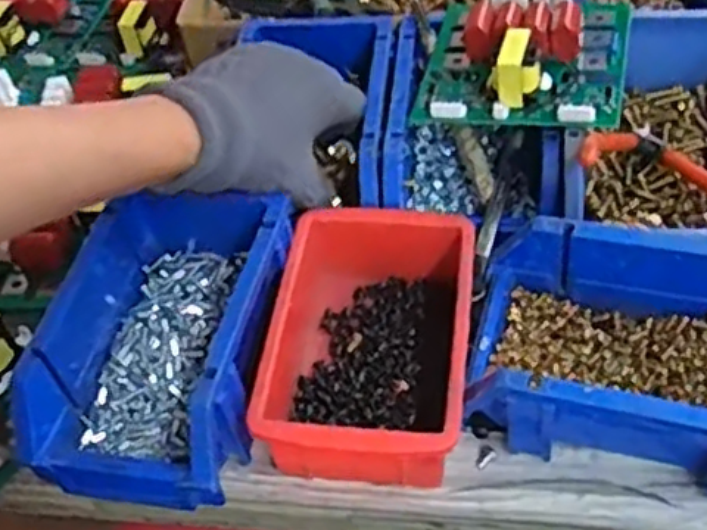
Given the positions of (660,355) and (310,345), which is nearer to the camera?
(660,355)

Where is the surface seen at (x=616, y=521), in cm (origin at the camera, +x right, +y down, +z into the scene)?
(12.5, 12.2, 39.4)

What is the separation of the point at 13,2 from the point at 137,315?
1.236 ft

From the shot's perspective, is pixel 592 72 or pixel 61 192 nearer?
pixel 61 192

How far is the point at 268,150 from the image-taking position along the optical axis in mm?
450

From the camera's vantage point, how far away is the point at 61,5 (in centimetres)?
73.4

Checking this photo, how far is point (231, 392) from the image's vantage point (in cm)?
40.0

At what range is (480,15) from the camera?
511 mm

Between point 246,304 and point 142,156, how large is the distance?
84mm

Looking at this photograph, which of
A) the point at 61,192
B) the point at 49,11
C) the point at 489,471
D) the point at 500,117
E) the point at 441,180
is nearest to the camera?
the point at 61,192

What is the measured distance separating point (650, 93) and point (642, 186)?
74 millimetres

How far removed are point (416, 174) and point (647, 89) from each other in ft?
0.55

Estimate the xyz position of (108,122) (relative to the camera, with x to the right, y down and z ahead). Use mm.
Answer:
(-111, -64, 395)

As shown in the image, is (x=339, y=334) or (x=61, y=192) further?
(x=339, y=334)

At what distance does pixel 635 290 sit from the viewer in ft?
1.42

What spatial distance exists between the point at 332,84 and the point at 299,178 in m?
0.06

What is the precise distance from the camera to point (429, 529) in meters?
0.42

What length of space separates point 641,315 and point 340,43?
10.64 inches

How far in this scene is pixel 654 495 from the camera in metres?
0.40

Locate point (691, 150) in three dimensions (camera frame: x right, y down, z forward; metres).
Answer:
(0.212, -0.072, 0.527)

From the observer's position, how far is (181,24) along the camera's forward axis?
1.963 ft

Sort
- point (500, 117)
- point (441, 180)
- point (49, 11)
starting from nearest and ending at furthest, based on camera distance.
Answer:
point (500, 117)
point (441, 180)
point (49, 11)

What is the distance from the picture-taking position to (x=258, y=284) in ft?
1.41
